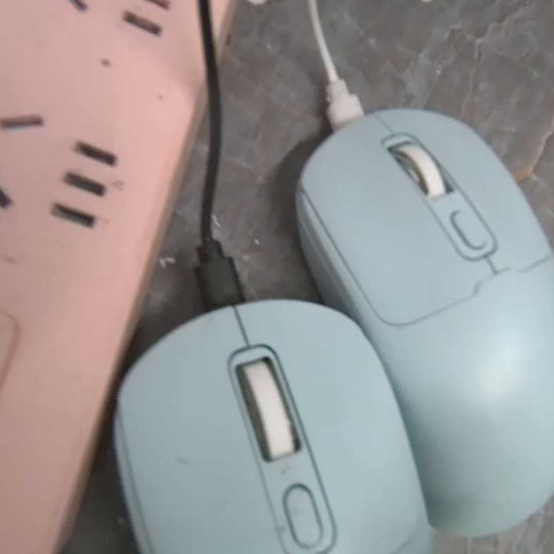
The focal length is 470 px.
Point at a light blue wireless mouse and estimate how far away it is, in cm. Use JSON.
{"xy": [424, 242], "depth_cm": 10.9}
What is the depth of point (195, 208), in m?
0.13
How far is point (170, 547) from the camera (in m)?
0.08
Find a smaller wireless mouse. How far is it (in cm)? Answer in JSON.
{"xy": [261, 441], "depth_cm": 8.9}
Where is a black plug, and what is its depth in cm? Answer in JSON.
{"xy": [219, 281], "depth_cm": 11.1}
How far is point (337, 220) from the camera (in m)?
0.11
